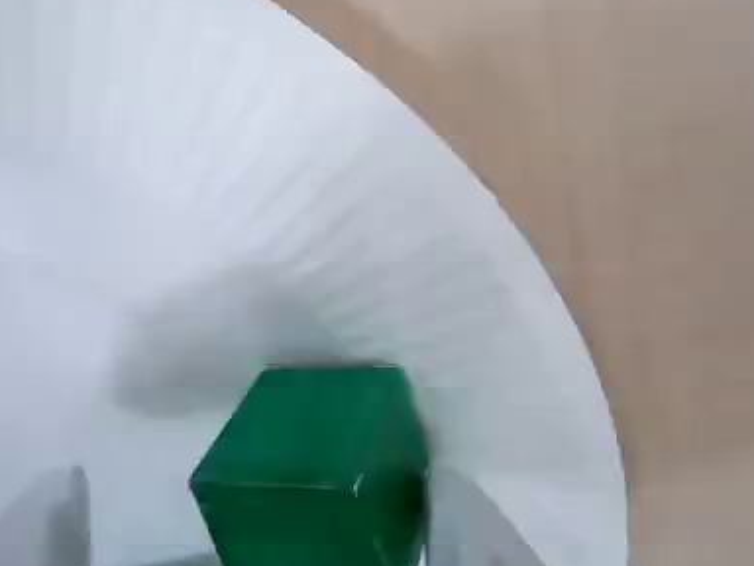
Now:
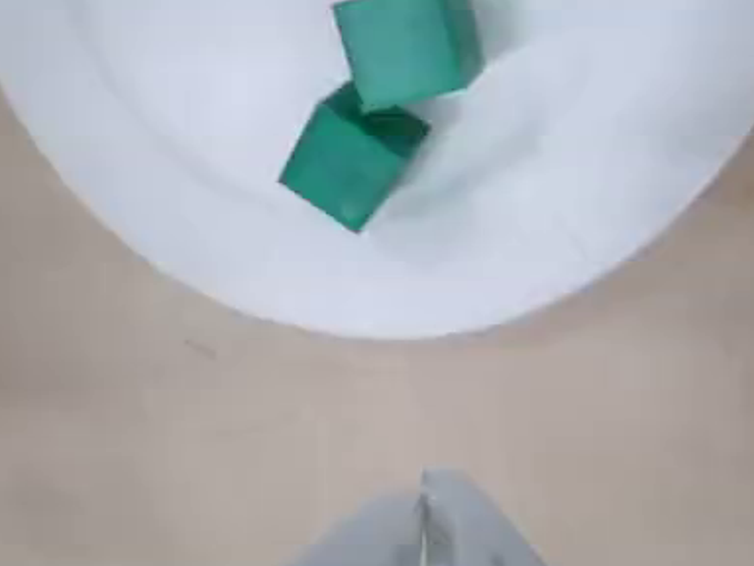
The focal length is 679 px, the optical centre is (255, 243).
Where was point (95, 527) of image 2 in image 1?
out of view
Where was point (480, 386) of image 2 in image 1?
out of view
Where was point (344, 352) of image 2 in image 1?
out of view
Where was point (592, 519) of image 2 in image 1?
out of view
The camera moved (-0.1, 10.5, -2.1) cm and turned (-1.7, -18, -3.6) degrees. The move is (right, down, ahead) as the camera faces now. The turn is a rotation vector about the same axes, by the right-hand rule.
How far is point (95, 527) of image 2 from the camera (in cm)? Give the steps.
In image 1: out of view, so can't triangulate
Depth by eye ≈ 28.6 cm
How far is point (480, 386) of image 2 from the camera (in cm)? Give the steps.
In image 1: out of view, so can't triangulate
Depth by eye ≈ 18.7 cm
